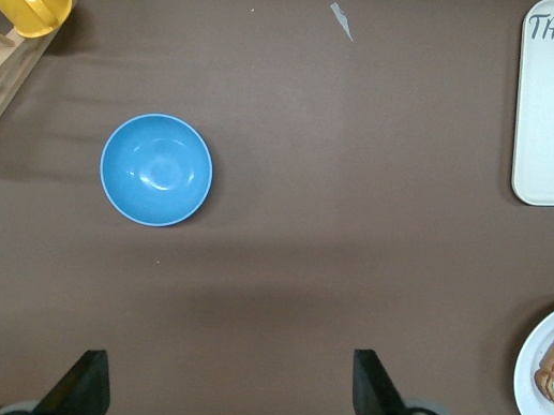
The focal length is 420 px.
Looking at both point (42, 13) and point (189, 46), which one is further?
point (189, 46)

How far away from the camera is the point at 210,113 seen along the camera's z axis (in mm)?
537

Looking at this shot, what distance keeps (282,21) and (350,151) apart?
189 millimetres

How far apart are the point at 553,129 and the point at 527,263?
0.18 metres

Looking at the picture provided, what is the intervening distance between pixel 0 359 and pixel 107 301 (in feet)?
0.57

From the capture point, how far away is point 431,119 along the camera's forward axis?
553 mm

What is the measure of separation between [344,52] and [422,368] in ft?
1.46

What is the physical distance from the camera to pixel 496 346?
23.24 inches

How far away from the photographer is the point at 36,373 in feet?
1.84

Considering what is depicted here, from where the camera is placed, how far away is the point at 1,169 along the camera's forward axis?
531 mm

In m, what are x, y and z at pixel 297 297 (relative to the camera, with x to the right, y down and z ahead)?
(0.027, 0.122, 0.568)

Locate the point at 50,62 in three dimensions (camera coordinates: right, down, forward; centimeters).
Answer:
(-29.4, -18.8, 52.0)

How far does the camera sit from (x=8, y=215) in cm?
53.7

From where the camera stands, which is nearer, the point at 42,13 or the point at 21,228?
the point at 42,13

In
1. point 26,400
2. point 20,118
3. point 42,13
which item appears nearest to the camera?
point 42,13

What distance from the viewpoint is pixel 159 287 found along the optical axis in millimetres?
557

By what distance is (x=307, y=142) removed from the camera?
0.55 m

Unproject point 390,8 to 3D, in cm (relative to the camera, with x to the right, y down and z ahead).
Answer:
(14.6, -25.7, 53.5)

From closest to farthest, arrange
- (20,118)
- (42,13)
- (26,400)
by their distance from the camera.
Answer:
(42,13) < (20,118) < (26,400)

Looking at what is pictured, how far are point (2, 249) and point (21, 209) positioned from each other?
6.1 cm

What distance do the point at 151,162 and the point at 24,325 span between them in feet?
0.95

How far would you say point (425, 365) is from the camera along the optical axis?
58.7 centimetres

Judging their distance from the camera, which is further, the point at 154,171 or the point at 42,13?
the point at 154,171
